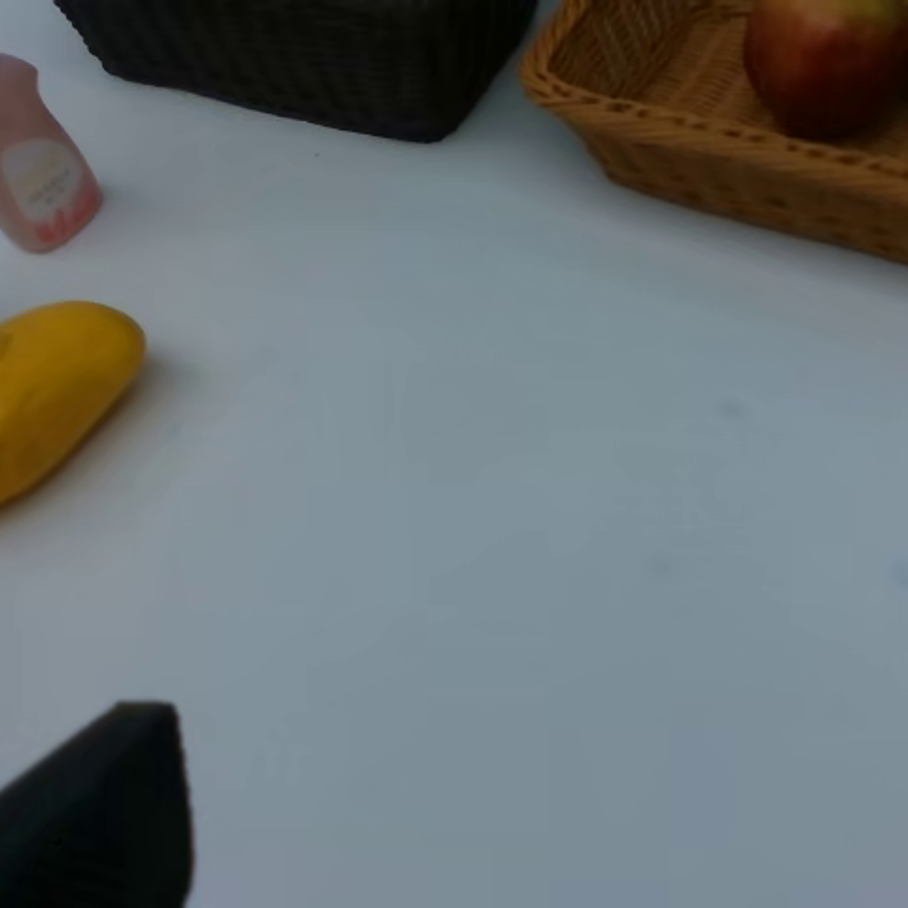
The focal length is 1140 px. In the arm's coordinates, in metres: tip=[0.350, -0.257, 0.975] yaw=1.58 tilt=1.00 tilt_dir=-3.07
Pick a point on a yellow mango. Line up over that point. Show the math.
Yellow mango: pixel (29, 403)
Going straight down, the gripper lands: below the picture
Gap right in the picture ≈ -0.228 m
Gap up in the picture ≈ 0.234 m
Picture right, in the arm's axes = (cos(yaw), sin(yaw)) = (cos(1.58), sin(1.58)) = (-0.009, 1.000)
Picture up, in the arm's axes = (-sin(yaw), cos(yaw)) = (-1.000, -0.009)
Move = gap right × picture right + gap up × picture up = -0.228 × (-0.009, 1.000) + 0.234 × (-1.000, -0.009) = (-0.232, -0.230) m
Target = tip + move = (0.350, -0.257) + (-0.232, -0.230) = (0.118, -0.487) m
Distance to move = √((-0.232)² + (-0.230)²) = 0.327 m
Lined up before the move (within 0.02 m)? 0.327 ≥ 0.02, so no
